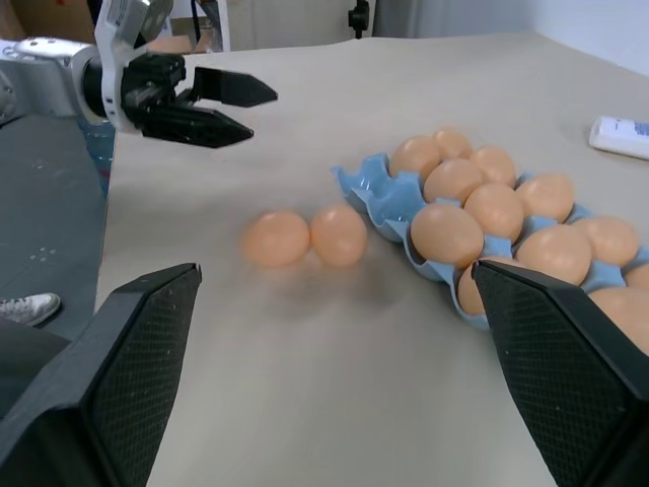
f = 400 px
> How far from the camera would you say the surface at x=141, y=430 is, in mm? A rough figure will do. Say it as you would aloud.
sixty-eight millimetres
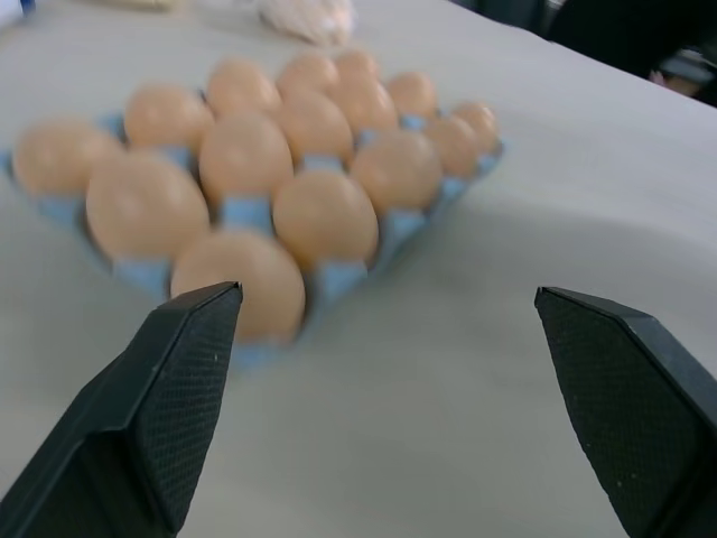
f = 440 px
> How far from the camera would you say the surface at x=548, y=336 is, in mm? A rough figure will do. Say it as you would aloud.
ninety-eight millimetres
